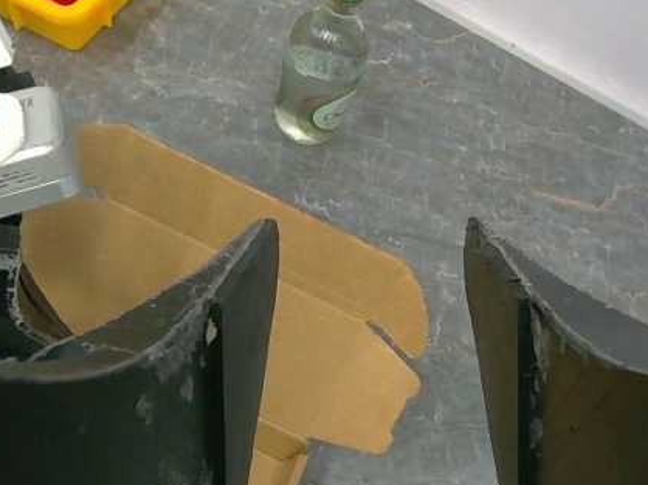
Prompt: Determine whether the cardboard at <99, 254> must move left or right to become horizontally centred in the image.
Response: Right.

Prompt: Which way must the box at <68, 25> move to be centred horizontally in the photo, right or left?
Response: Right.

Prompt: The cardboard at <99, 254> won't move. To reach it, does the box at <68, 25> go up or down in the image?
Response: Down.

